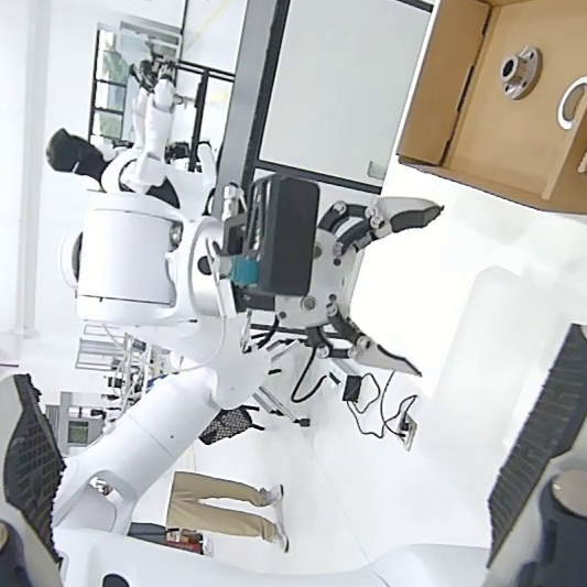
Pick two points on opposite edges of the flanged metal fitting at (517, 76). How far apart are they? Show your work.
Physical span: about 5.8 cm
Endpoints: (509, 97), (530, 45)
Span in pixels = sqrt((530 - 509)^2 + (97 - 45)^2) = 56 px
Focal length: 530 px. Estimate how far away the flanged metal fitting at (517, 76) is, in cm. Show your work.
Depth = focal length * physical span / span in pixels = 530 * 5.8 / 56 = 54.9 cm
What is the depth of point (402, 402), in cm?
233.4
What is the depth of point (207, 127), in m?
2.543
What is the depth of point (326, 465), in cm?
307.4
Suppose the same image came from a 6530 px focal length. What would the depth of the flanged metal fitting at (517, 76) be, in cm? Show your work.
Depth = focal length * physical span / span in pixels = 6530 * 5.8 / 56 = 676.3 cm
